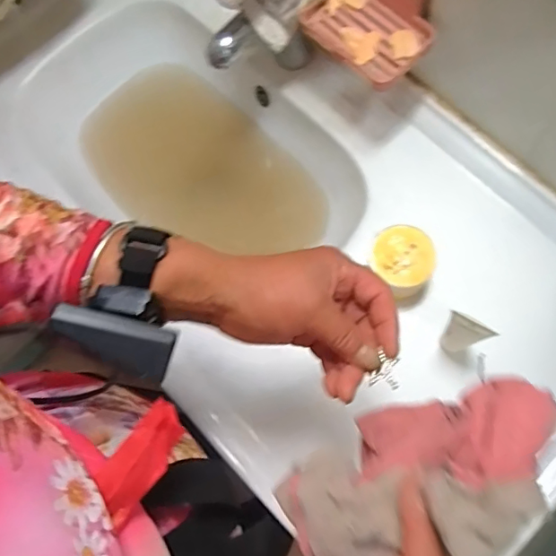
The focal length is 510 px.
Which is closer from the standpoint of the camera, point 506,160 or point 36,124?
point 506,160

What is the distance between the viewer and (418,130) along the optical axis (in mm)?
609

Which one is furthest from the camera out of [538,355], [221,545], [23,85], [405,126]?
[23,85]

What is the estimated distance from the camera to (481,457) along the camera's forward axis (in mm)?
275

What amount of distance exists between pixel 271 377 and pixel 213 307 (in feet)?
0.859

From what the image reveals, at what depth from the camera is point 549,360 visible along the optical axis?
54.7cm

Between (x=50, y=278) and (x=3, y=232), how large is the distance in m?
0.036

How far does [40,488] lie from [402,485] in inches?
7.00

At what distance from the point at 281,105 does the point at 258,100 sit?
40mm

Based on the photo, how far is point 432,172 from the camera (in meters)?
0.604

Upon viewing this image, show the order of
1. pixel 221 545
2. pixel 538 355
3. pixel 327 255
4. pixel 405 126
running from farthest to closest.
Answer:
pixel 405 126, pixel 538 355, pixel 221 545, pixel 327 255

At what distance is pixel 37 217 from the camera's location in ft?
1.058

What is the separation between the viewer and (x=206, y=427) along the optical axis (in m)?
0.582

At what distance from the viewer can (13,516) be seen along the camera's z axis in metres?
0.215

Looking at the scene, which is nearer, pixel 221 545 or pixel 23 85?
pixel 221 545

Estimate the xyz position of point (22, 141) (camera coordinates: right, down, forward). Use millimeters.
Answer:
(-340, -186, 727)

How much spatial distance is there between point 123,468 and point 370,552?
143 mm

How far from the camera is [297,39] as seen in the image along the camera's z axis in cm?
64.4

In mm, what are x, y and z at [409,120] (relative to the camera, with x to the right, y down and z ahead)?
(163, -194, 613)

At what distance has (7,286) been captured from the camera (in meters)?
0.320

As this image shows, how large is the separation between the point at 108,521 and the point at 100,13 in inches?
27.15

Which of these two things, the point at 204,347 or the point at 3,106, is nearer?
the point at 204,347

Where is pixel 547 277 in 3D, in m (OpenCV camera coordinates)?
(0.310, -0.001, 0.562)
